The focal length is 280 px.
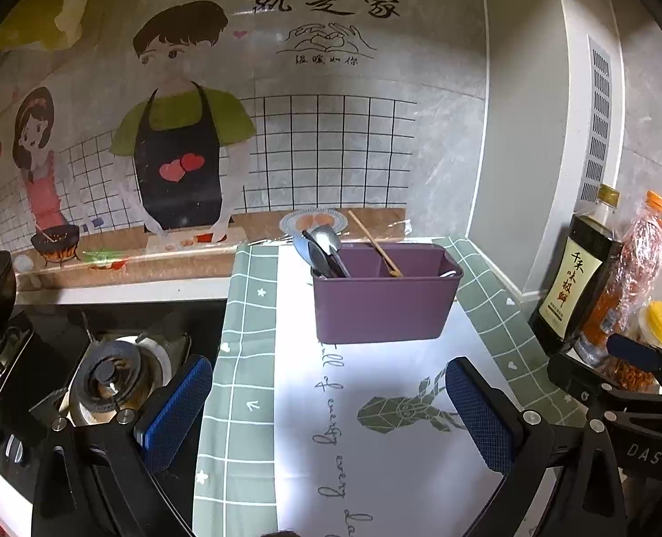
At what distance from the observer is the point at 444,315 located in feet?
1.133

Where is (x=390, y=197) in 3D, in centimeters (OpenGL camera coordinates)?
(10.5, 12.5, -46.7)

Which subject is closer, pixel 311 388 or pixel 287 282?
pixel 311 388

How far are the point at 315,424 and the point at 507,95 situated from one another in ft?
1.828

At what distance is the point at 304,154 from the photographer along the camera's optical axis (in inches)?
16.15

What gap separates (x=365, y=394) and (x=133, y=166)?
1.672ft

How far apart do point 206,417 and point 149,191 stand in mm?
383

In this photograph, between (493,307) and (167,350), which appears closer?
(167,350)

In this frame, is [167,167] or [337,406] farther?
[167,167]

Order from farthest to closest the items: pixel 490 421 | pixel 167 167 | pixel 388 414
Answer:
1. pixel 167 167
2. pixel 388 414
3. pixel 490 421

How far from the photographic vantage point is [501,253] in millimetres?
420

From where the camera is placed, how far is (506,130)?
0.352 meters

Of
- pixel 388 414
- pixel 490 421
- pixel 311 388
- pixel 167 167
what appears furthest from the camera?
pixel 167 167

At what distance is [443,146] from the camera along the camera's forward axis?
0.423 m

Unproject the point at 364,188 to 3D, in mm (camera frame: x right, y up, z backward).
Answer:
(58, 136, -454)

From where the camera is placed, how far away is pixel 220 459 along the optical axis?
21.0cm

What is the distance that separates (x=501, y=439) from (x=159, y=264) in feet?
1.825

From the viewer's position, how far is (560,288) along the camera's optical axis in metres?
0.297

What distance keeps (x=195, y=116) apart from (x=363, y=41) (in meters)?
0.287

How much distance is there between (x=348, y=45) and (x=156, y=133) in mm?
335

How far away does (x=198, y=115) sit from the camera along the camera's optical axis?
13.67 inches

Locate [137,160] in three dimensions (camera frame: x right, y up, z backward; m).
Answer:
(-0.332, 0.190, -0.362)

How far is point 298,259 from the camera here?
0.469 m
